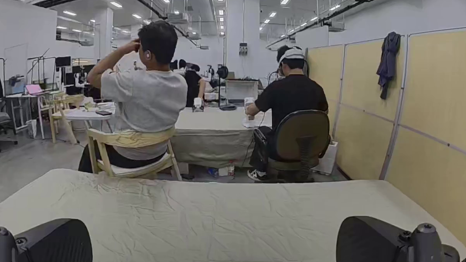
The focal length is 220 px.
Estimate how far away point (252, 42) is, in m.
6.341
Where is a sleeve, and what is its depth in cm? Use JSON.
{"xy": [115, 84], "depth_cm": 103.2}
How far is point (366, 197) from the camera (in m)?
0.844
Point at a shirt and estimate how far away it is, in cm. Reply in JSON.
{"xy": [290, 94], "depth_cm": 144.4}
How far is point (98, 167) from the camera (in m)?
1.345
